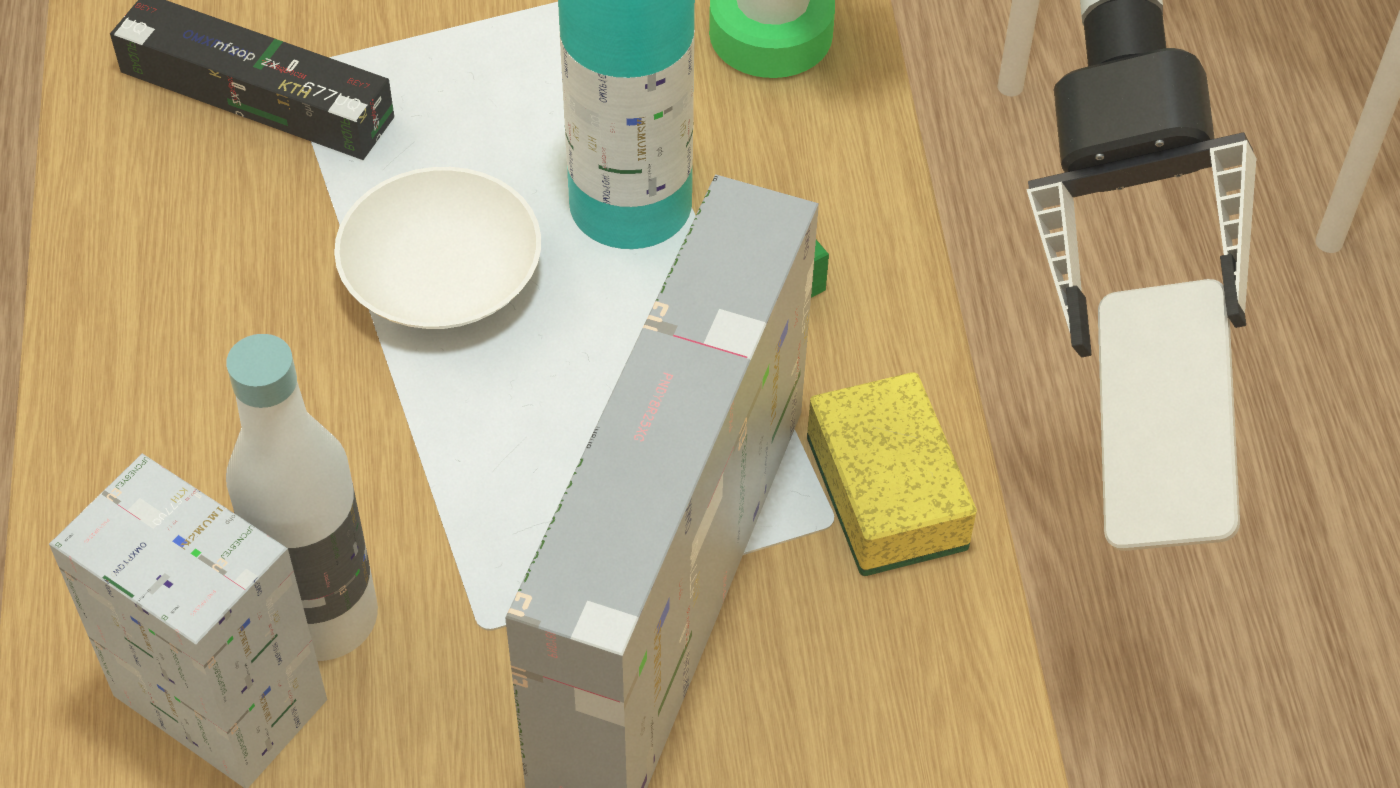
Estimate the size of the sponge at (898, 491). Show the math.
Physical span ~ 10.6 cm
Opposite edges: (857, 385), (925, 560)
Apparent span = sqrt((925 - 857)**2 + (560 - 385)**2) = 188 px
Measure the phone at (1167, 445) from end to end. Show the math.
Physical span ~ 14.7 cm
Opposite edges: (1160, 286), (1173, 545)
Apparent span = sqrt((1173 - 1160)**2 + (545 - 286)**2) = 259 px
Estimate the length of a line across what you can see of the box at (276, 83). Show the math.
Physical span ~ 18.4 cm
Opposite edges: (115, 27), (388, 123)
Apparent span = sqrt((388 - 115)**2 + (123 - 27)**2) = 289 px
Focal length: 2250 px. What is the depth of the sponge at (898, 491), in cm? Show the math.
Depth = focal length * physical span / apparent span = 2250 * 10.6 / 188 = 126.9 cm
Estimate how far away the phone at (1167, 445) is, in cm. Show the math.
Depth = focal length * physical span / apparent span = 2250 * 14.7 / 259 = 127.7 cm
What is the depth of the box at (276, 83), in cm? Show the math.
Depth = focal length * physical span / apparent span = 2250 * 18.4 / 289 = 143.3 cm
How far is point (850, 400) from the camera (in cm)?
125.6
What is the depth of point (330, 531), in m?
1.113
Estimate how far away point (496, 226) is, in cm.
136.3
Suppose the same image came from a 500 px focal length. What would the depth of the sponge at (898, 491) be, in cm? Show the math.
Depth = focal length * physical span / apparent span = 500 * 10.6 / 188 = 28.2 cm
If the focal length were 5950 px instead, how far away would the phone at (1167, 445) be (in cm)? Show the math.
Depth = focal length * physical span / apparent span = 5950 * 14.7 / 259 = 337.7 cm
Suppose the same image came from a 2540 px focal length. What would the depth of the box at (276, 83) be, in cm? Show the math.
Depth = focal length * physical span / apparent span = 2540 * 18.4 / 289 = 161.7 cm
